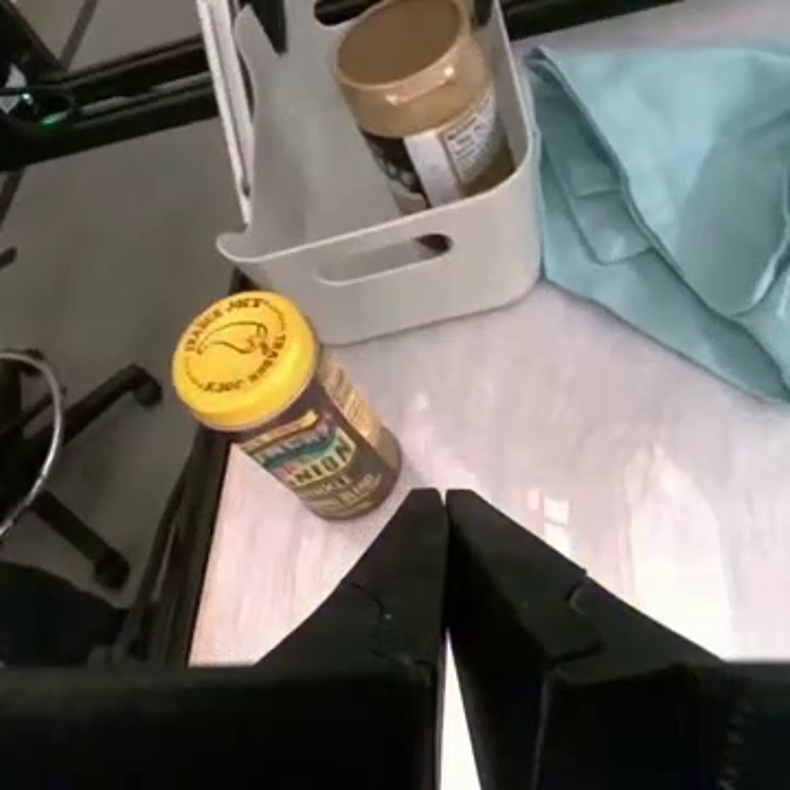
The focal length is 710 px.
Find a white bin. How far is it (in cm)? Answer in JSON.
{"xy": [328, 249], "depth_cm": 29.0}
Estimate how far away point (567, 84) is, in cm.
33.8
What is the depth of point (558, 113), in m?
0.35
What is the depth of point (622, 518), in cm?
27.7
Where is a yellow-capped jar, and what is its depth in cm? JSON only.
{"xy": [264, 387], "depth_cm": 22.6}
